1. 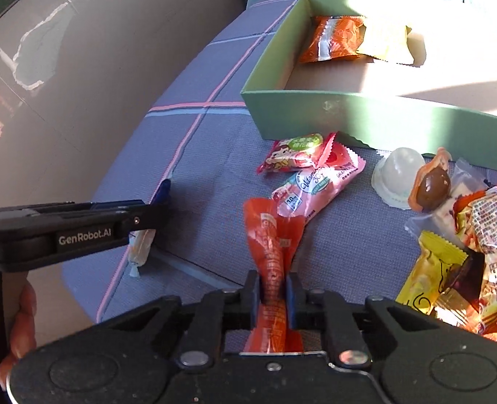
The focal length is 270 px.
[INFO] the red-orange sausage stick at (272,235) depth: 14.1 cm
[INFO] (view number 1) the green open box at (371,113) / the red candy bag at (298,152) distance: 6.4 cm
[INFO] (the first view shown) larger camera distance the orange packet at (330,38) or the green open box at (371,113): the orange packet
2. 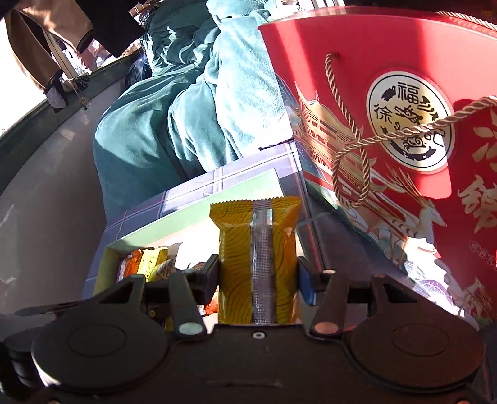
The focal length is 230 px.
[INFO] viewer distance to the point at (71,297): 73.3 cm
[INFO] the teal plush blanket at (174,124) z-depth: 60.0 cm
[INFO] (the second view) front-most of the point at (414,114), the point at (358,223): the point at (414,114)
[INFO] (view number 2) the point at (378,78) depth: 11.8 cm
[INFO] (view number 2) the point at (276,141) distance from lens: 45.2 cm
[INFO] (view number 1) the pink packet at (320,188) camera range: 19.0 cm
